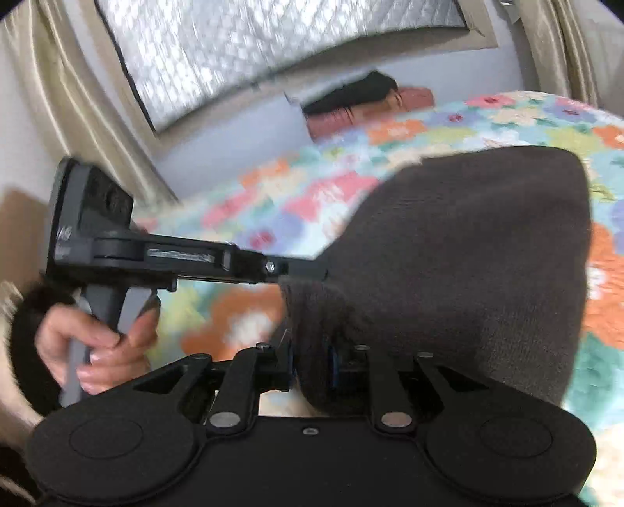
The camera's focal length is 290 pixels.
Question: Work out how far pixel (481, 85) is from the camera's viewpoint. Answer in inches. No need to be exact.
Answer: 38 inches

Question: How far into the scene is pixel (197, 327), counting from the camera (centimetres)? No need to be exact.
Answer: 38 centimetres

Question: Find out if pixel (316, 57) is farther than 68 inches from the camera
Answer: no

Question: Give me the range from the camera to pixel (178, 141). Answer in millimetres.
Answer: 1052 millimetres

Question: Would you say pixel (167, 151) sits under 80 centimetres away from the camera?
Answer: no

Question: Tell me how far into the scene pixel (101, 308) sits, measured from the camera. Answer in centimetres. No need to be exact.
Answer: 16 centimetres

